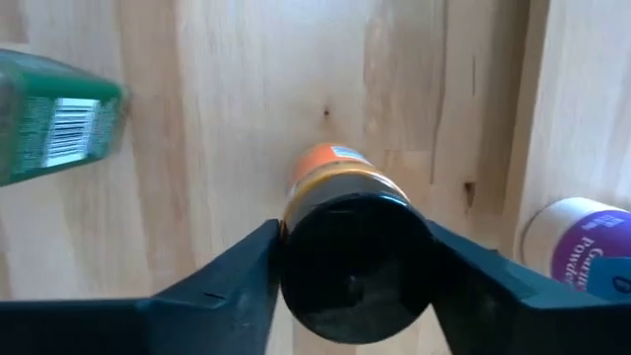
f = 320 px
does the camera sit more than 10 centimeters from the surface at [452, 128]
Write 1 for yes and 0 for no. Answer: 1
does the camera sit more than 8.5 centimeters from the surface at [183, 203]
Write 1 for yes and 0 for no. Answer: 1
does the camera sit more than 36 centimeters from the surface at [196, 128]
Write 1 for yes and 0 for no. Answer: 0
